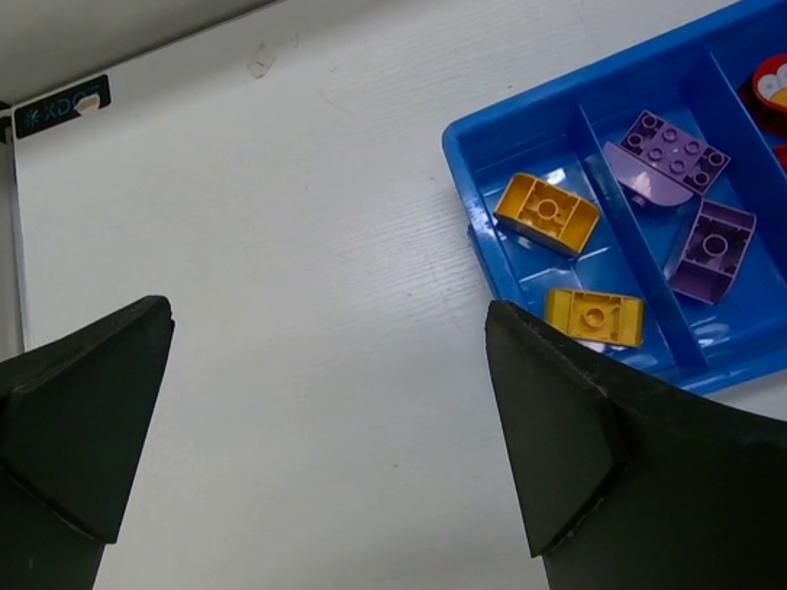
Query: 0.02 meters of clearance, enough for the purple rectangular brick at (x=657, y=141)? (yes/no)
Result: no
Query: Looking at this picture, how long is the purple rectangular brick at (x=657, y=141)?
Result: approximately 0.063 meters
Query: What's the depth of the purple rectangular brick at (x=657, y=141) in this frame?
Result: approximately 0.384 meters
